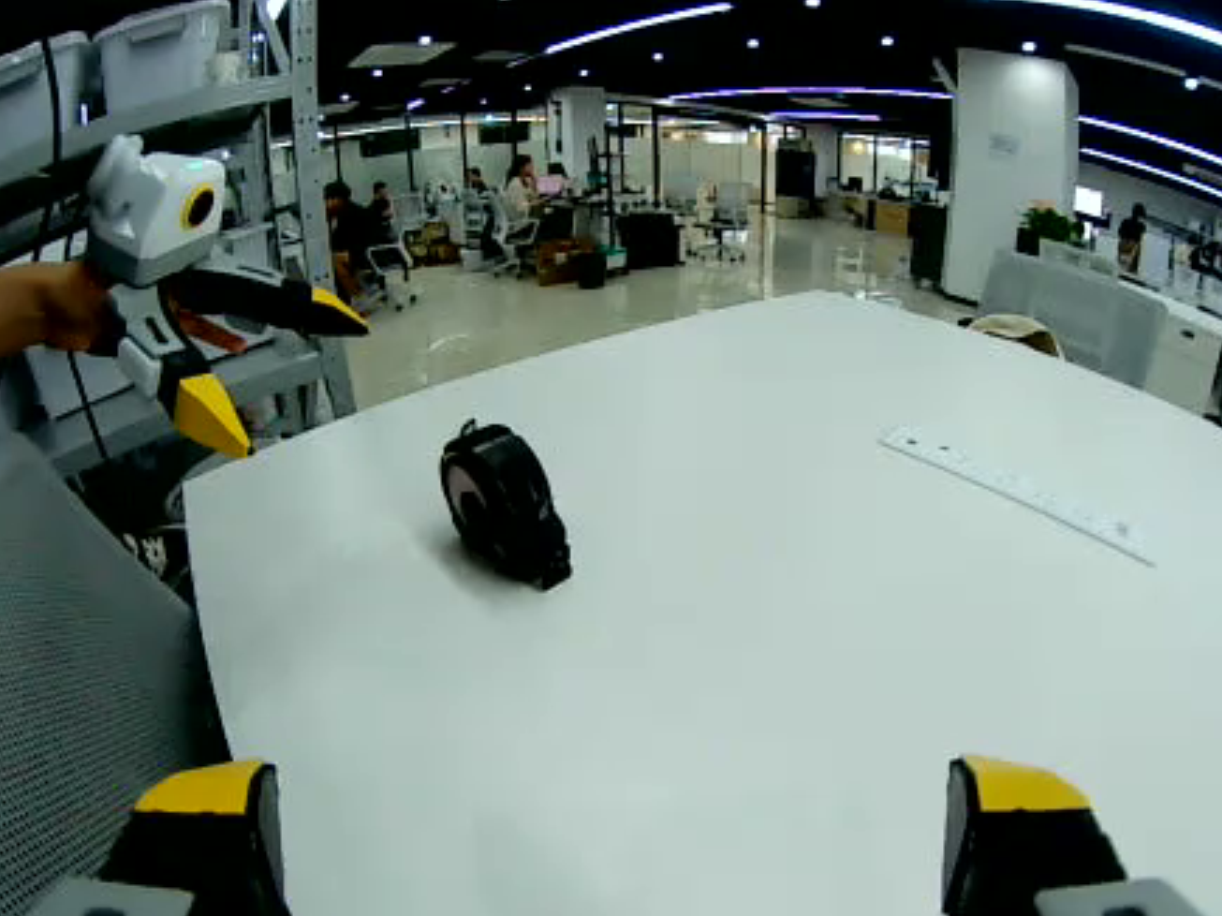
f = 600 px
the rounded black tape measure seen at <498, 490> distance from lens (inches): 14.0
